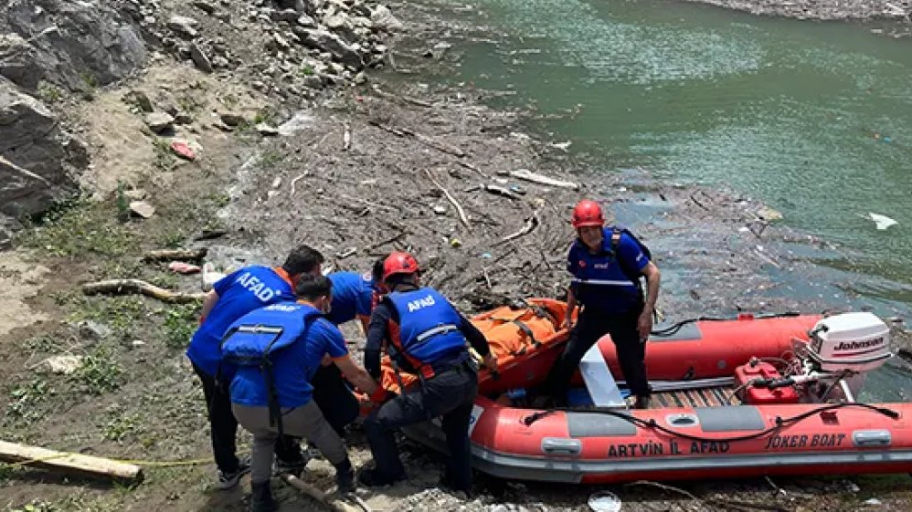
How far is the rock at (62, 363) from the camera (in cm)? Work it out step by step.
Edge pixels: (34, 364), (83, 364)
Real size ~ 39.0 cm
Size in pixels = 83 - 34 = 49 px
Focal length ~ 860 px
Depth = focal length * real size / size in pixels = 860 * 39.0 / 49 = 684.5 cm
